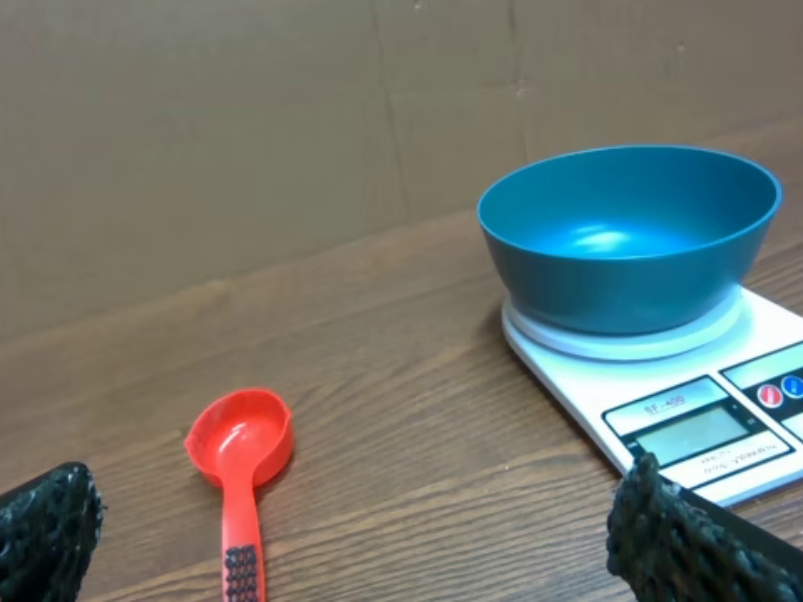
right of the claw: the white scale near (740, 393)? Yes.
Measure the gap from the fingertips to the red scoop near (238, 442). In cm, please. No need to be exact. It's 27 centimetres.
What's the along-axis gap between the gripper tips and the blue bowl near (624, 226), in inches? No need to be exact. Looks like 12 inches.
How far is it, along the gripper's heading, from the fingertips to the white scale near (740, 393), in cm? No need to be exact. Around 16 centimetres forward.
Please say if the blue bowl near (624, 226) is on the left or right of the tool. The blue bowl near (624, 226)? right.
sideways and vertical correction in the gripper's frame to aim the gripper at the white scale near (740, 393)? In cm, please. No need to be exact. You'd move 20 centimetres right and 10 centimetres down.
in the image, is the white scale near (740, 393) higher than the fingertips Yes.
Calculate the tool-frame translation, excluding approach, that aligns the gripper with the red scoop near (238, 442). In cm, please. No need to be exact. Shift 8 centimetres left and 16 centimetres down.
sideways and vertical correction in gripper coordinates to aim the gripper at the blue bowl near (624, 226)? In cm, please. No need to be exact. Move 19 centimetres right and 5 centimetres down.
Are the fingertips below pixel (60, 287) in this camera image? Yes.
